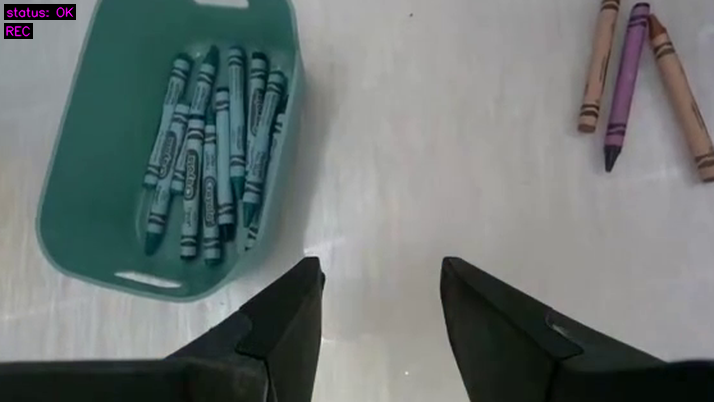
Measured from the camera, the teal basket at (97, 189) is 8.5in away.
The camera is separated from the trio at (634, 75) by 8.7in.
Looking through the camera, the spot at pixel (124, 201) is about 9.2in away.
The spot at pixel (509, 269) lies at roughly 8.5in from the camera.
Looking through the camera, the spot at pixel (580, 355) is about 2.4in away.
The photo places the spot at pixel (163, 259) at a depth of 9.1in.
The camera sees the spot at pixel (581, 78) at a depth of 9.1in.
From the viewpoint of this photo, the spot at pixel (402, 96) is 9.5in away.
